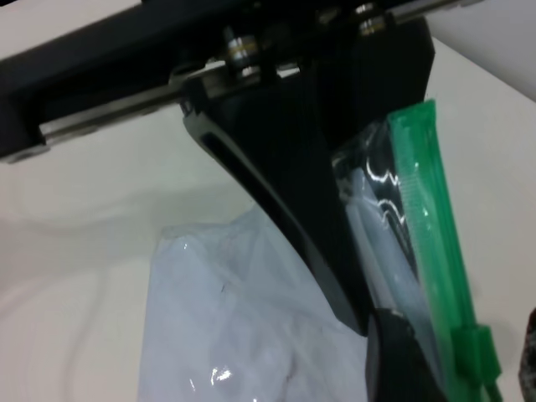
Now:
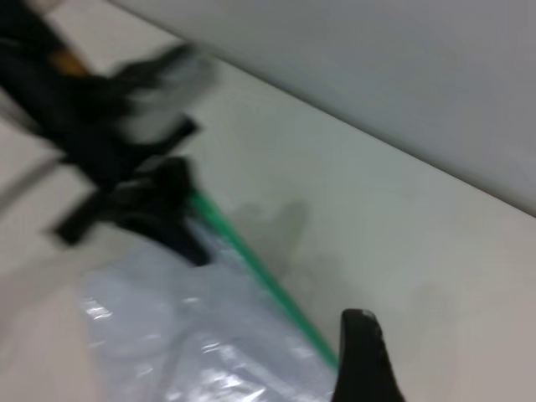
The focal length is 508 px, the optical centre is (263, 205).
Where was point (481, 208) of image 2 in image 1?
out of view
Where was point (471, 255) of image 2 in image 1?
out of view
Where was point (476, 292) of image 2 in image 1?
out of view
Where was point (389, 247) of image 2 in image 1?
out of view
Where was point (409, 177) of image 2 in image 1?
out of view
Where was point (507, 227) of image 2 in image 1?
out of view
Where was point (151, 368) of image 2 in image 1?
[195, 382]
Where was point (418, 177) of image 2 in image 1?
out of view
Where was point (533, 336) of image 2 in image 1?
out of view
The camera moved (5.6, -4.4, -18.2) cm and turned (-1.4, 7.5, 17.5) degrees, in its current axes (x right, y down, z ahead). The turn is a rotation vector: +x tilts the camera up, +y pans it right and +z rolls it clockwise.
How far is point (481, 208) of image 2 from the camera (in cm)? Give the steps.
Match in image 1: out of view, so can't triangulate
Estimated depth ≈ 47.1 cm
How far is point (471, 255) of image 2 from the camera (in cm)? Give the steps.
Match in image 1: out of view, so can't triangulate
Estimated depth ≈ 44.7 cm
